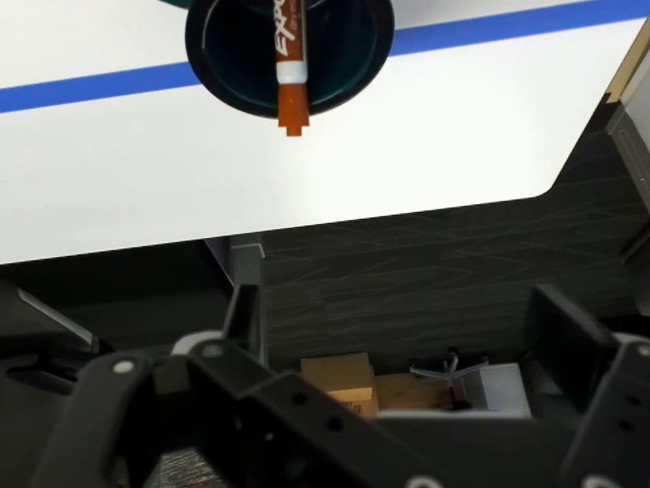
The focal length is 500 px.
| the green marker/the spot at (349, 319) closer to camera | No green marker visible. |
| depth reading for the marker | 0.26 m. |
